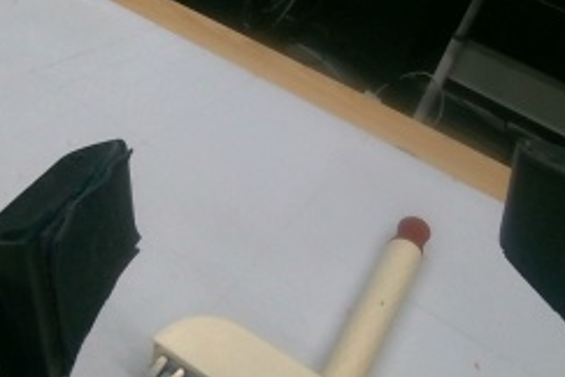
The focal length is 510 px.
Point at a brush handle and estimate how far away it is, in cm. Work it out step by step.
Position in the image: (373, 315)
Endpoints: (361, 295), (397, 312)
Span in pixels = sqrt((397 - 361)^2 + (312 - 295)^2) = 40 px
Physical span ≈ 2.1 cm
Depth = focal length * physical span / span in pixels = 510 * 2.1 / 40 = 26.8 cm
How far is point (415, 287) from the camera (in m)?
0.314
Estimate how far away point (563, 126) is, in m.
1.562
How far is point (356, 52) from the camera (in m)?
1.983
